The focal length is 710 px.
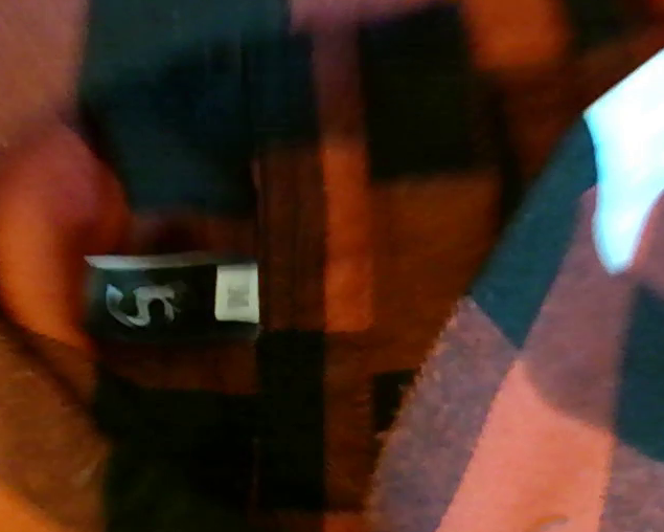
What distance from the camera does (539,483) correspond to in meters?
0.136

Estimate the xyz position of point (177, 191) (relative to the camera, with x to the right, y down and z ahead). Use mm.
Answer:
(-30, -14, 133)

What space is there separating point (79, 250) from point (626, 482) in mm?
124

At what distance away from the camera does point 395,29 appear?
5.58 inches

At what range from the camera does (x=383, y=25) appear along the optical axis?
14.1cm

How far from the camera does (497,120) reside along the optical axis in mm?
145

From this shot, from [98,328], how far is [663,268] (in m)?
0.120

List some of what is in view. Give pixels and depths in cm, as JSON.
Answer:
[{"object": "small black size label", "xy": [174, 311], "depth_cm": 13.1}]

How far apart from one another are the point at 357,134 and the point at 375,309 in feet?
0.114

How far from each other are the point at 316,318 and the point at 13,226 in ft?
0.204

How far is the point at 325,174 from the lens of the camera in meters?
0.137

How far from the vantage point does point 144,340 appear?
131 millimetres

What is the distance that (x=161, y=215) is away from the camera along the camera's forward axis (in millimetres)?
134

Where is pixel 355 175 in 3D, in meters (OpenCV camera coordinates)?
(0.005, -0.018, 0.138)

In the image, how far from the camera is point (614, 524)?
0.138 m
